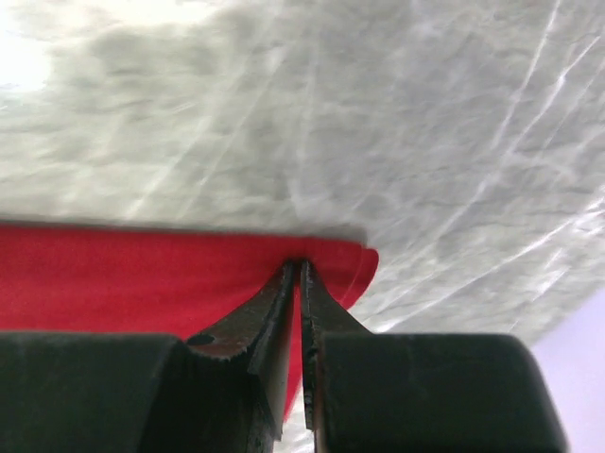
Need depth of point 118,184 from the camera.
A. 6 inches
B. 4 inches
B
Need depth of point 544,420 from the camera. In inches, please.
1 inch
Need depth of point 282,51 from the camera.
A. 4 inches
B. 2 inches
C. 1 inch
A
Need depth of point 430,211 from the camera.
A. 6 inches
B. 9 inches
A
